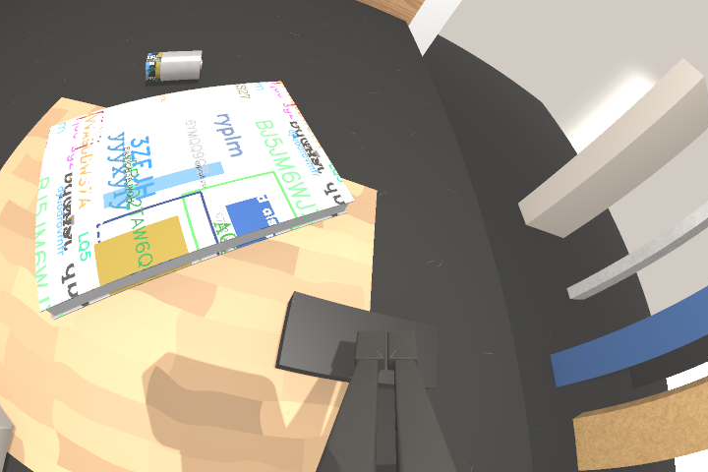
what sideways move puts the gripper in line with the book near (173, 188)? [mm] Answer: It comes to 117 mm to the left.
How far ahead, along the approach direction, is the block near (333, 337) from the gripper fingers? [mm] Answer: 10 mm along the approach axis.
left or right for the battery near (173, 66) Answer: left
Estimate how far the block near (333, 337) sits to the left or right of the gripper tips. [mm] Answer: Approximately 25 mm to the left.
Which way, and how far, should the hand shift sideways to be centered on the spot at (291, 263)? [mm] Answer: That's 54 mm to the left.
